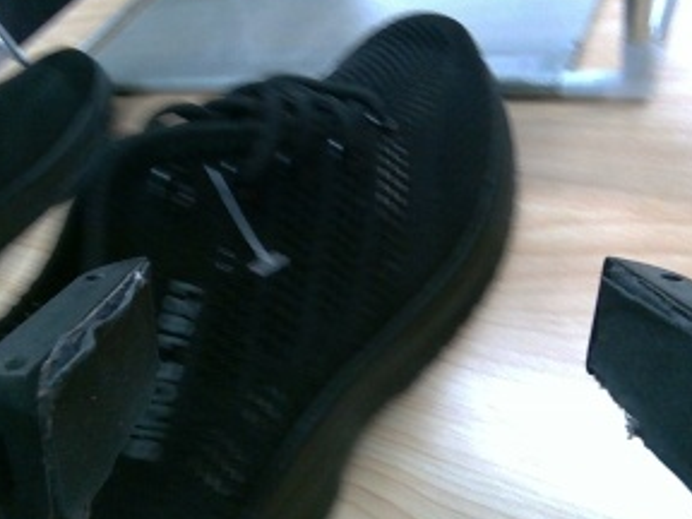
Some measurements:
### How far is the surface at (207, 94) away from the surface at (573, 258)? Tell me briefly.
Close to 26.8 cm.

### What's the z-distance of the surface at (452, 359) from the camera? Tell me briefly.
About 18.3 cm.

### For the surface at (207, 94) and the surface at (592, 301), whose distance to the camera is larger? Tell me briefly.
The surface at (207, 94), I'd say.

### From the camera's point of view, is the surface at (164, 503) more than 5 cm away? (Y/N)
Y

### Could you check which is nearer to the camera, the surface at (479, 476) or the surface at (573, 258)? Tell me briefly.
The surface at (479, 476), I think.

